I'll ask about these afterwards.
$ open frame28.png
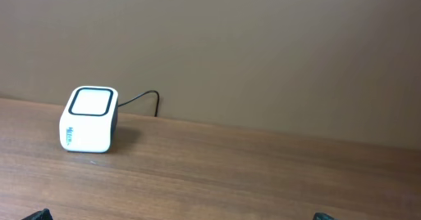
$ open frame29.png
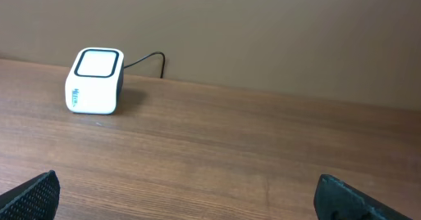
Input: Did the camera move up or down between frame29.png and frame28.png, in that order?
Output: up
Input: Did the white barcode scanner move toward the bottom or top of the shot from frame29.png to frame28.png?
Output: bottom
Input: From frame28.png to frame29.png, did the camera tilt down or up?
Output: down
